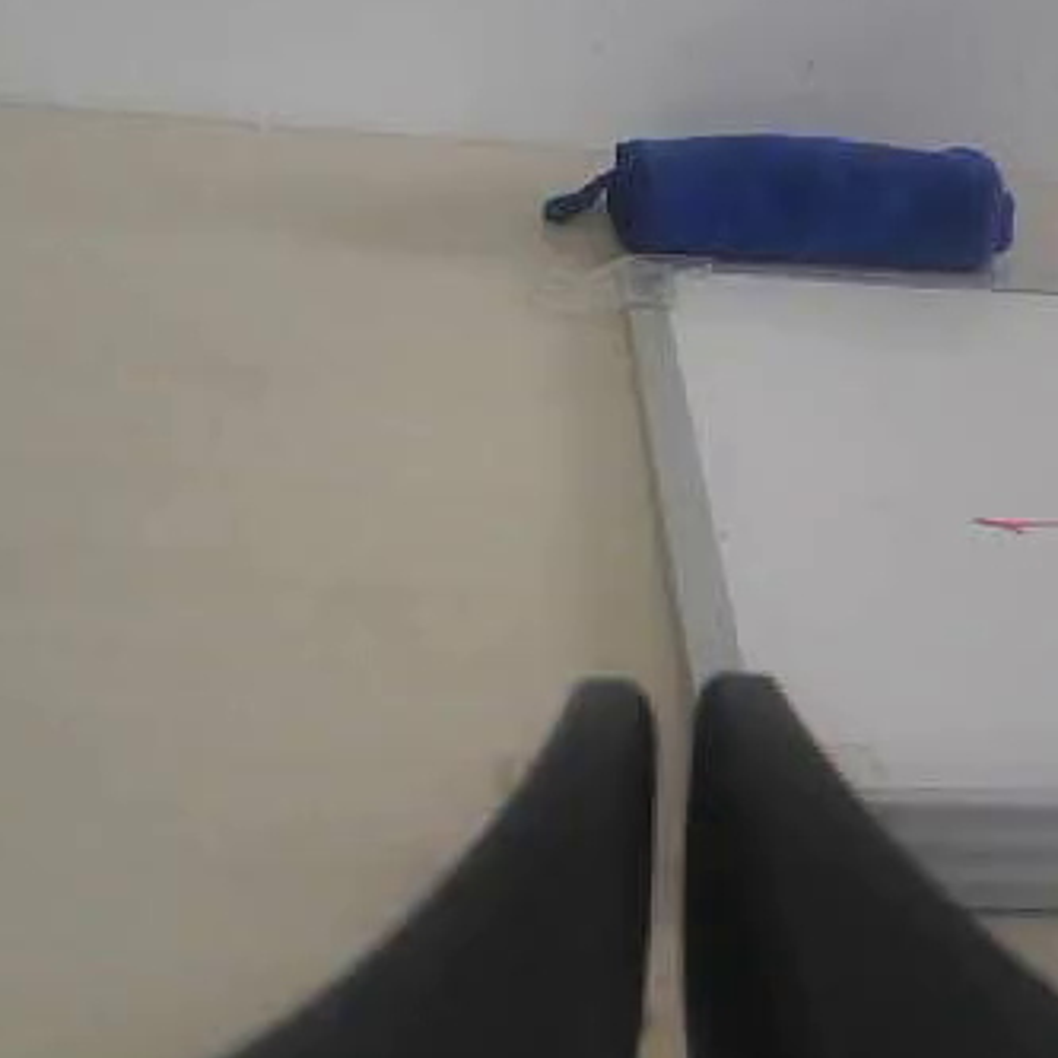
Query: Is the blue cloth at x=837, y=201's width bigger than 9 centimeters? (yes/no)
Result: No
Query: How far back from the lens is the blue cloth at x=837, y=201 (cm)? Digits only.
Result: 57.8
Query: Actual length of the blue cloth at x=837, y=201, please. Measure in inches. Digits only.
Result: 6.5
